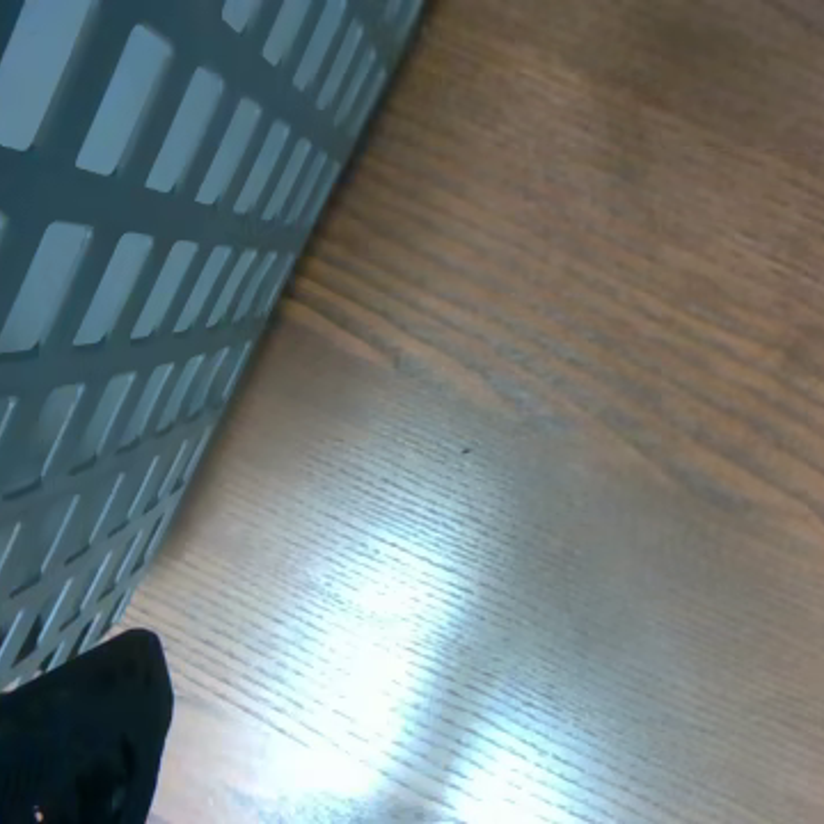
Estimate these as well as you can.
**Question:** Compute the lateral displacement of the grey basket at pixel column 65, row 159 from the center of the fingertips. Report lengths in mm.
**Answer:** left 76

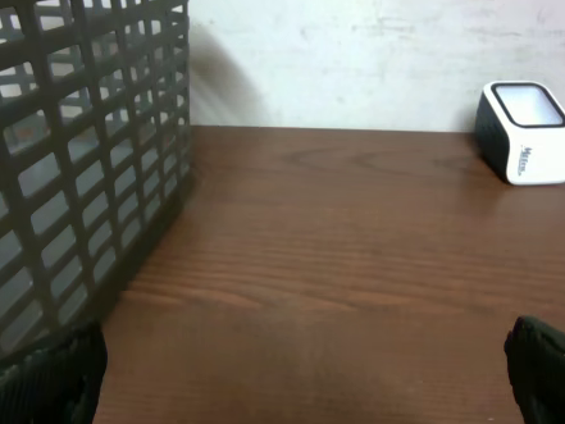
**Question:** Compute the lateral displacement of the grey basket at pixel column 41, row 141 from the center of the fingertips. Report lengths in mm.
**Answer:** left 127

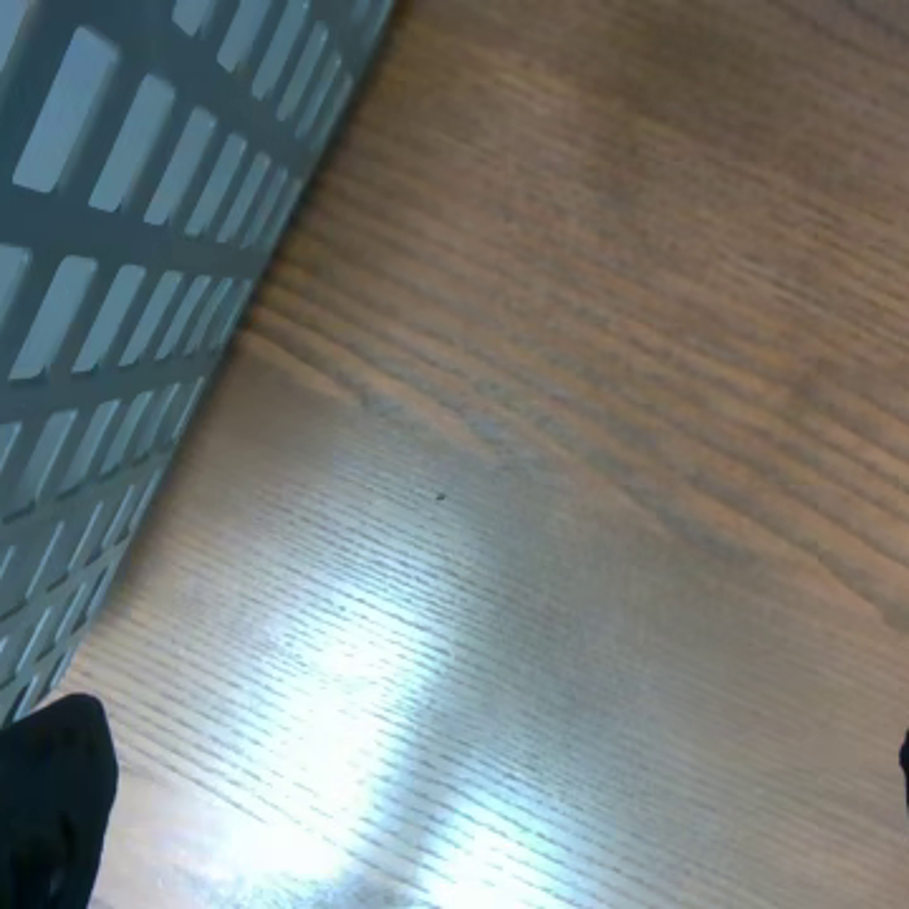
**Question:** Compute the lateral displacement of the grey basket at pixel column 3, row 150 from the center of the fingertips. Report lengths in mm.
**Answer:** left 74

